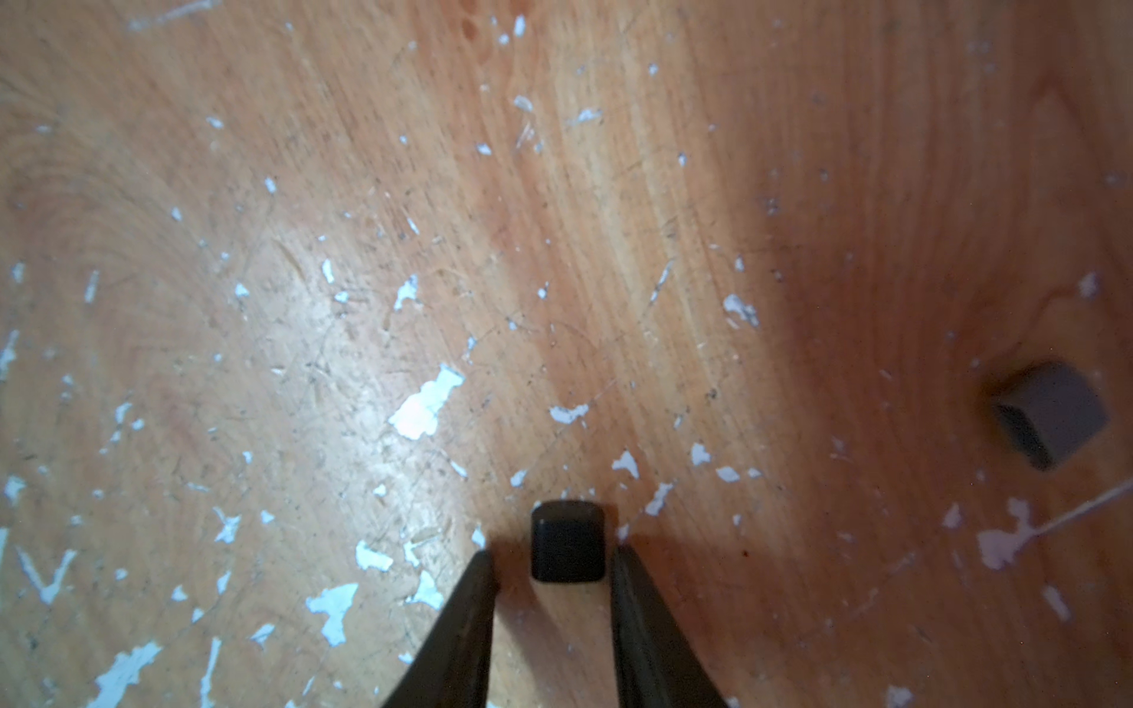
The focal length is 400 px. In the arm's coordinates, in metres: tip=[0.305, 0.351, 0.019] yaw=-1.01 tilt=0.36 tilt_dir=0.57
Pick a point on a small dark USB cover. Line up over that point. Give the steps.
Small dark USB cover: at (567, 541)
Going straight down, the gripper lands at: (557, 572)
Offset right in the picture ≈ 0.003 m
Offset up in the picture ≈ 0.008 m
Picture right, in the arm's axes = (cos(yaw), sin(yaw)) = (cos(-1.01), sin(-1.01)) = (0.532, -0.847)
Picture up, in the arm's axes = (-sin(yaw), cos(yaw)) = (0.847, 0.532)
Move = offset right × picture right + offset up × picture up = 0.003 × (0.532, -0.847) + 0.008 × (0.847, 0.532) = (0.008, 0.002) m
Goal = tip + move = (0.305, 0.351) + (0.008, 0.002) = (0.313, 0.353) m
Distance to move = √(0.008² + 0.002²) = 0.008 m
Lined up before the move (within 0.02 m)? 0.008 < 0.02, so yes
